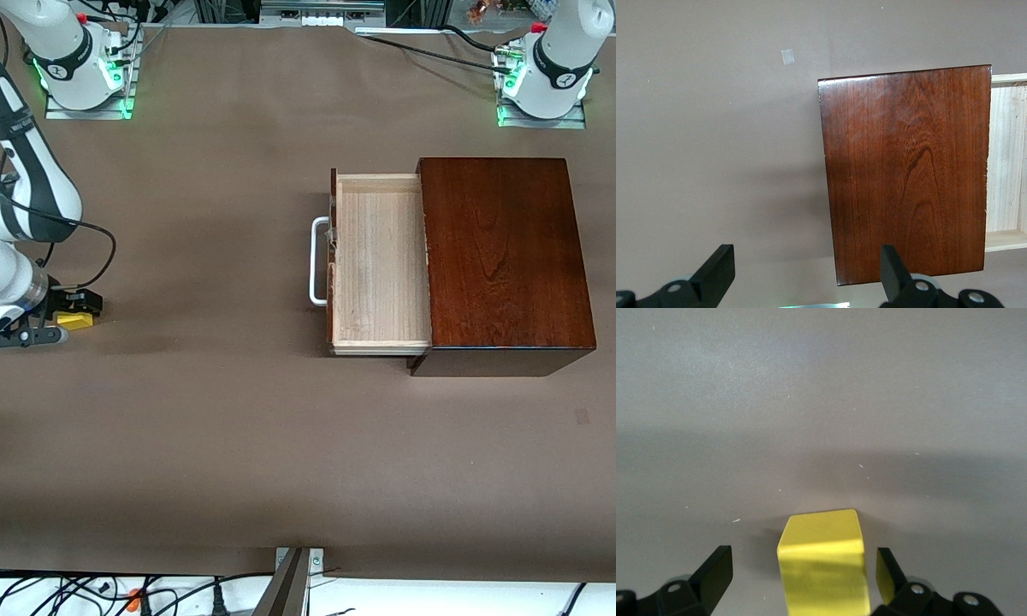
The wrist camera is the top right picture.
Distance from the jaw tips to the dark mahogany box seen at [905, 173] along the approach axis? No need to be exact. About 23 centimetres, forward only.
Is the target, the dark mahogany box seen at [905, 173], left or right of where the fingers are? Right, judging by the image.
